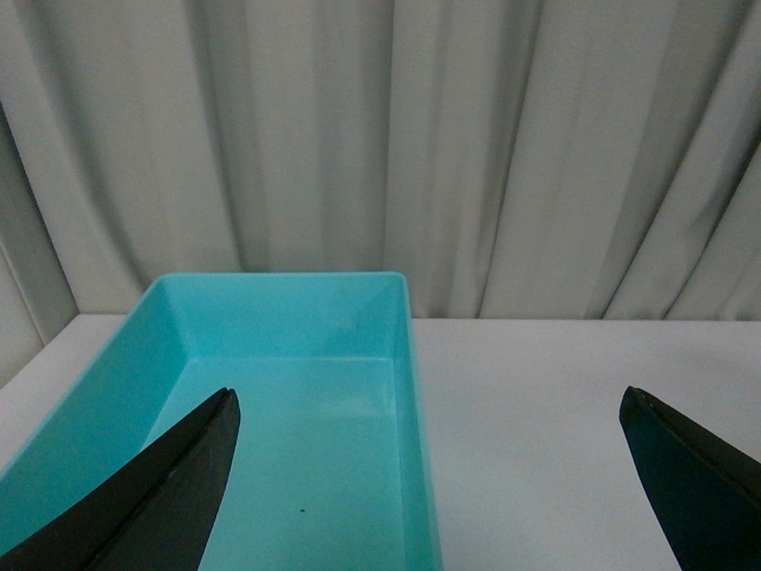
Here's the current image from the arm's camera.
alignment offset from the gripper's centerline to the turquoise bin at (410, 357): 1.5 cm right; 15.2 cm down
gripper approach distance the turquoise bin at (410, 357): 20.8 cm
